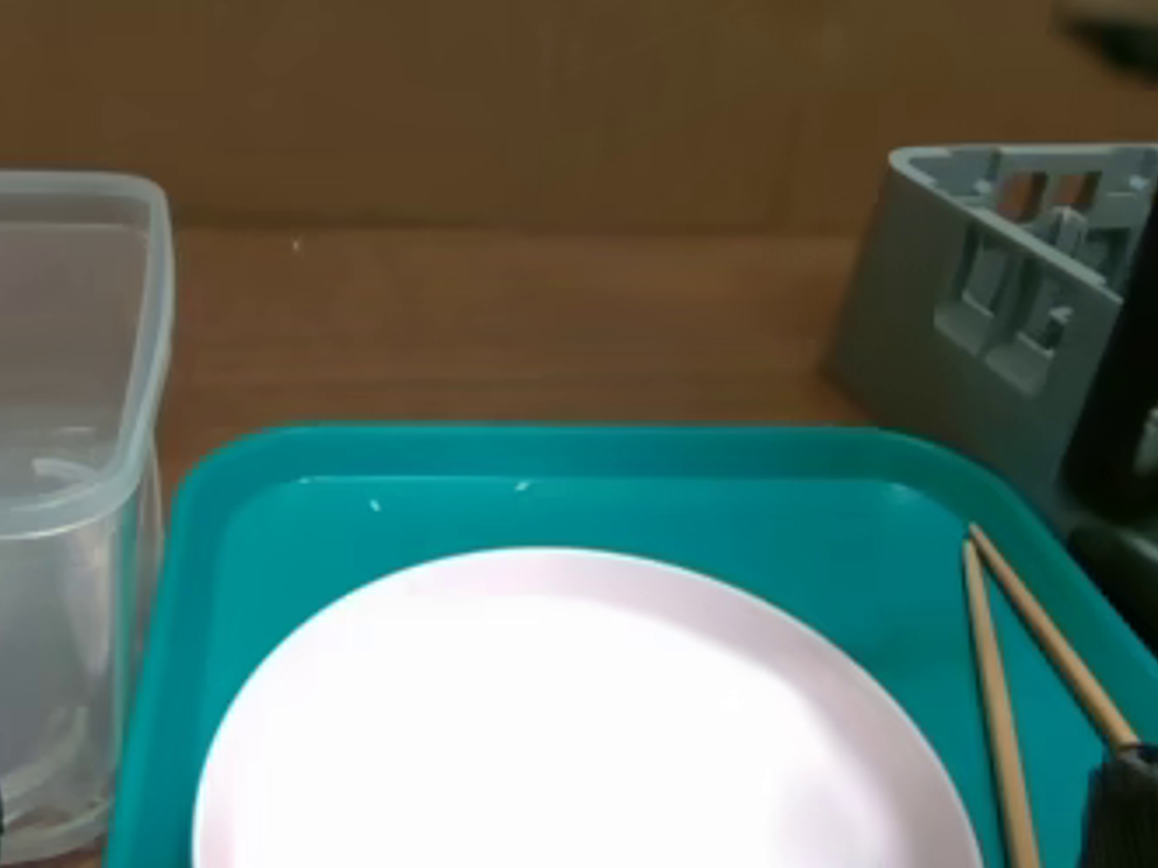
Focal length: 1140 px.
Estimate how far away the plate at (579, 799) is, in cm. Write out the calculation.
Physical size ≈ 18.7 cm
Edge pixels: (201, 782), (949, 782)
Size in the image = 949 − 201 = 748 px
Depth = focal length × physical size / size in the image = 1140 × 18.7 / 748 = 28.5 cm
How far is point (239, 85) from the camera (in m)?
0.562
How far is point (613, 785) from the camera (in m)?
0.298
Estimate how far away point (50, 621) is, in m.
0.234
